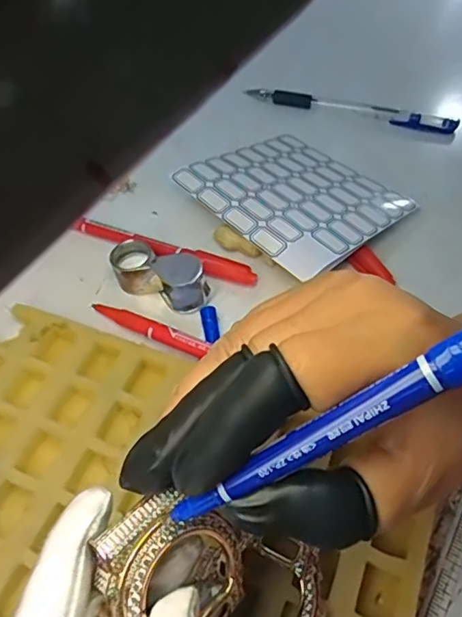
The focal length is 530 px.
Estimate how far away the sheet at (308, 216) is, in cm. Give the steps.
Opposite edges: (172, 175), (416, 205)
True span ≈ 15.8 cm
Span in the image = √((416 − 172)² + (205 − 175)²) = 246 px
Distance = focal length × true span / span in the image = 530 × 15.8 / 246 = 34.0 cm
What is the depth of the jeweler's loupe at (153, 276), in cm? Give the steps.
Opposite edges: (109, 258), (210, 292)
True span ≈ 6.1 cm
Span in the image = √((210 − 109)² + (292 − 258)²) = 107 px
Distance = focal length × true span / span in the image = 530 × 6.1 / 107 = 30.2 cm
